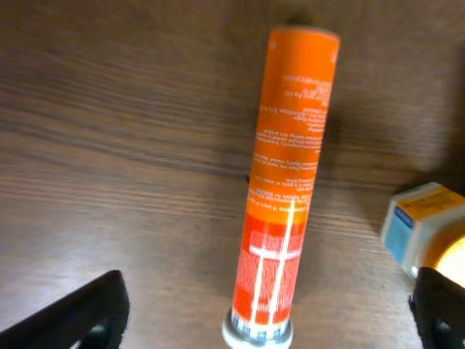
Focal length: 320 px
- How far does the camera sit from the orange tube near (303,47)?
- 0.108m
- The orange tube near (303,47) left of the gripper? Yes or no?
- no
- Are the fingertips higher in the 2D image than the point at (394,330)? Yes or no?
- yes
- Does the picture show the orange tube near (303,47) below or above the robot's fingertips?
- above
